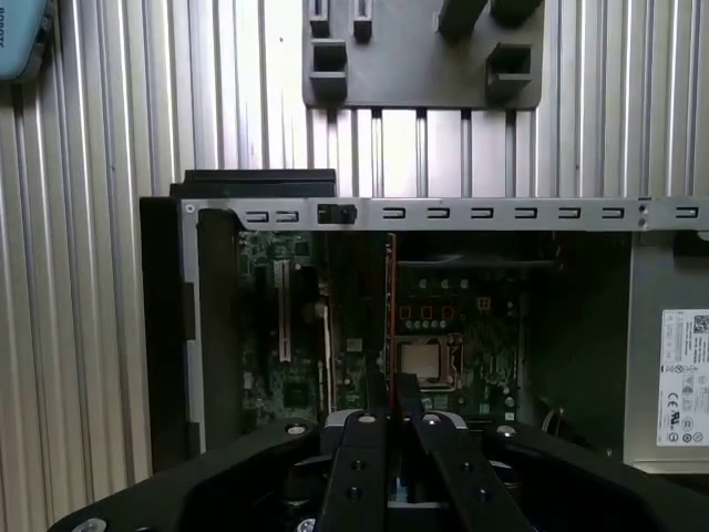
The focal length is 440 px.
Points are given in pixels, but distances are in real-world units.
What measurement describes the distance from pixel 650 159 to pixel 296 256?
32.3 cm

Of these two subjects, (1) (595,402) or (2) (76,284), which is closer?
(1) (595,402)

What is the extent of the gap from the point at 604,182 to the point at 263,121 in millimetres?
306

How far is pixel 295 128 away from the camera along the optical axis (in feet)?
1.26

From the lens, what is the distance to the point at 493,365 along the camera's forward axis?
1.272 ft

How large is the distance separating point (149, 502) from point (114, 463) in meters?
0.41

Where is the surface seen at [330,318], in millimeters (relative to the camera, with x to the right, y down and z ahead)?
(-18, 35, 316)

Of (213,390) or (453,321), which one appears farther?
(453,321)

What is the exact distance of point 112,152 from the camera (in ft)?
1.28

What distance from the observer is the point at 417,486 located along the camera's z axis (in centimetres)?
10.5

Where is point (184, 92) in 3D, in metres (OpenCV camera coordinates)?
(-0.149, -0.156, 0.380)

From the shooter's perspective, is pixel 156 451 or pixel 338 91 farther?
pixel 338 91

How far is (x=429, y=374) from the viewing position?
384 mm

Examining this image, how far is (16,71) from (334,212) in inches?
12.48

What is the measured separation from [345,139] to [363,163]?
0.03m

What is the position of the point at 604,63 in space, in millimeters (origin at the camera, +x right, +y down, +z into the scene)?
(217, -180, 377)

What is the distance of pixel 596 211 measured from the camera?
219 millimetres

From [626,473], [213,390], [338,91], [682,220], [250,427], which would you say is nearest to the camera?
[626,473]

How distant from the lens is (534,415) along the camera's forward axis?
399mm

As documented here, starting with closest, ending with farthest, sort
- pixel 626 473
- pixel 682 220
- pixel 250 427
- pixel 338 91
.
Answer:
pixel 626 473, pixel 682 220, pixel 338 91, pixel 250 427

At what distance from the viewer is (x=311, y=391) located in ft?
1.28

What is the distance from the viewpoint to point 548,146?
1.257 feet

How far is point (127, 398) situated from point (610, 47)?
535mm
